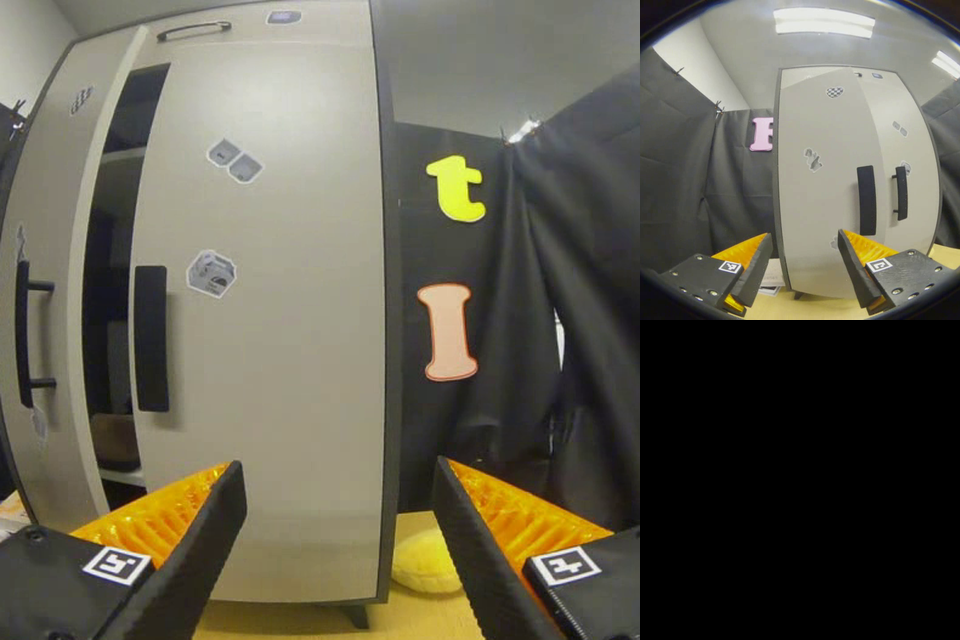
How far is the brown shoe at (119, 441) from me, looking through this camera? It's roughly 41.1 cm from the lens.
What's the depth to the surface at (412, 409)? Looks like 106.3 cm.
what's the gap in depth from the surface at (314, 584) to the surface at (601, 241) Roughly 43.0 cm.
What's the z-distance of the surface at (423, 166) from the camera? Somewhere near 116.6 cm.
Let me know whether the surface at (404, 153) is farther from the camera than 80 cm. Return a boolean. true
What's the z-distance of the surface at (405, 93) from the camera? The surface at (405, 93) sits about 113.1 cm away.
